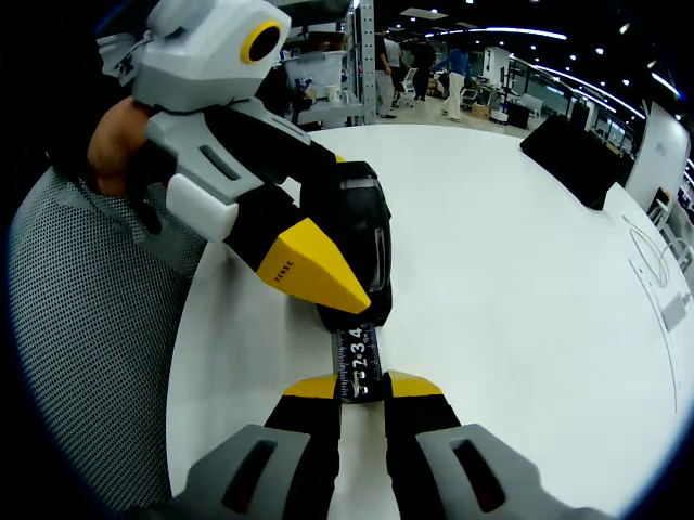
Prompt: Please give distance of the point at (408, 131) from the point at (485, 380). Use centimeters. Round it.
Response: 44 centimeters

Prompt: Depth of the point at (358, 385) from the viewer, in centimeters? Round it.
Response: 11 centimeters

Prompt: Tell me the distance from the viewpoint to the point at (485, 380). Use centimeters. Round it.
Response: 11 centimeters

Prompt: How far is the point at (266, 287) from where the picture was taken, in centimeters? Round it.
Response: 17 centimeters

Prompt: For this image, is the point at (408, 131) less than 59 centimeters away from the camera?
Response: yes

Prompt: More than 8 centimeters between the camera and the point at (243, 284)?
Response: yes

